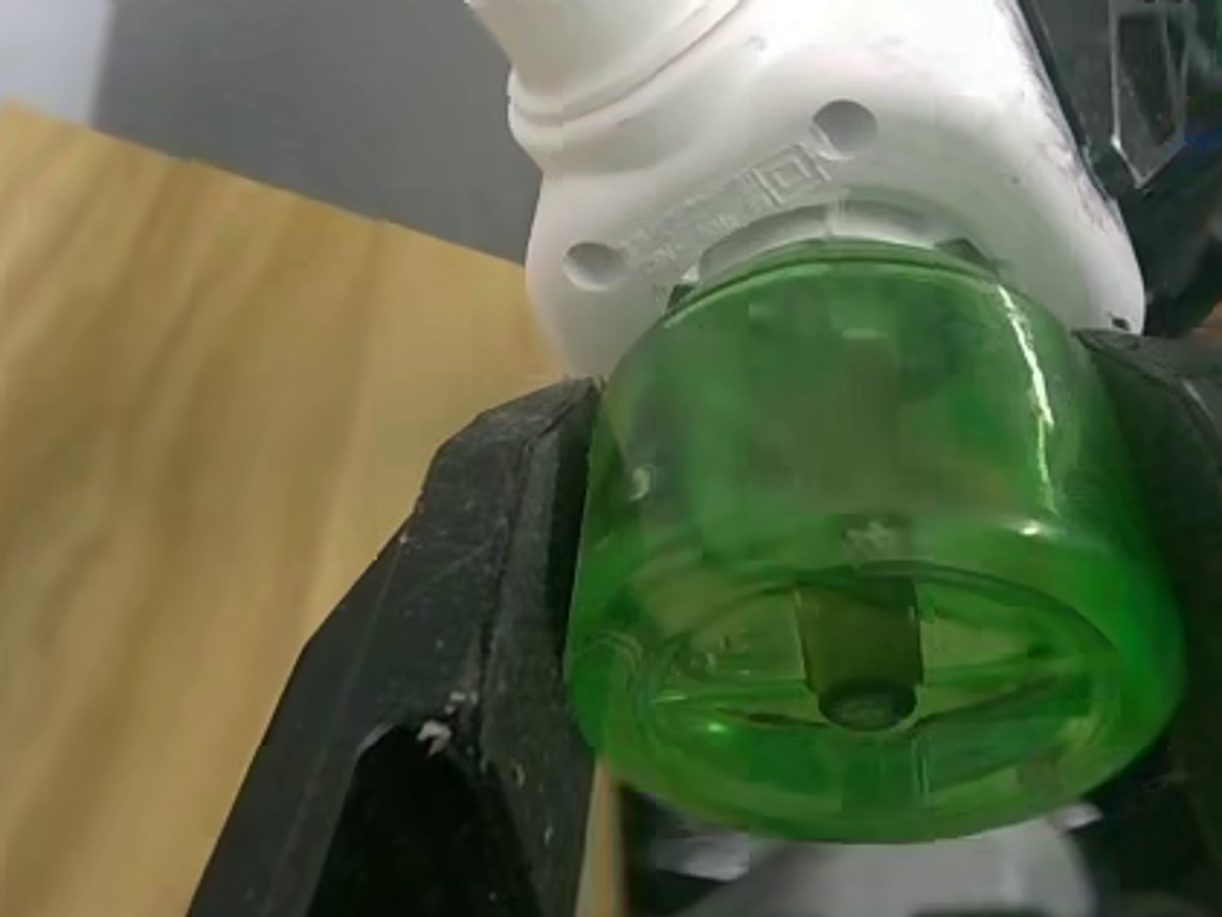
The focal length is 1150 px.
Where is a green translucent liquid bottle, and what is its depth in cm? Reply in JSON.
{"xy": [875, 610], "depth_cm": 7.7}
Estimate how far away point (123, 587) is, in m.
0.344
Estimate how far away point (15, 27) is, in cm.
51.1
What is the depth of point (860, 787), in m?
0.090
